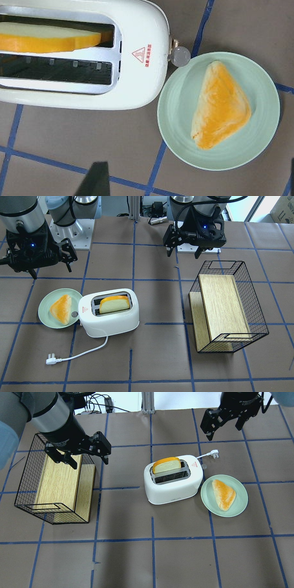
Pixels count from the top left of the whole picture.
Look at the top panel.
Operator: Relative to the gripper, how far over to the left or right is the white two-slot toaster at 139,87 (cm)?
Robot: left 5.3
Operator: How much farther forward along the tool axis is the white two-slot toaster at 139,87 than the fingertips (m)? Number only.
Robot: 0.176
